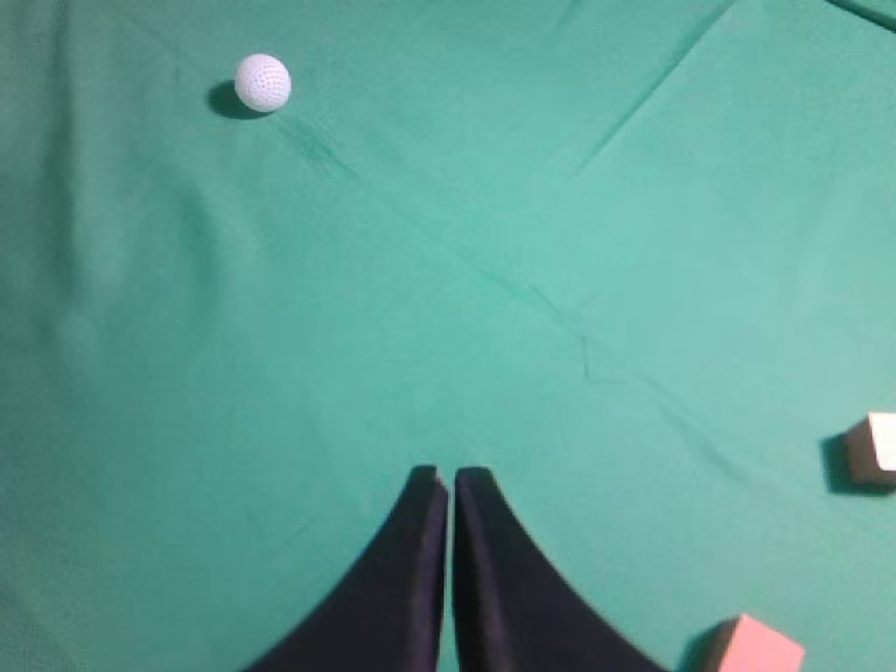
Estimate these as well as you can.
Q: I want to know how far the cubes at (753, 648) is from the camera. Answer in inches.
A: 12.6 inches
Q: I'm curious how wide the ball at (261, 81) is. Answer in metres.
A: 0.040 metres
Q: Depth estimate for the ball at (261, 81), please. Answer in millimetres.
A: 501 millimetres
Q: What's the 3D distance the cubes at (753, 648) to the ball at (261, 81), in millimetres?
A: 462 millimetres
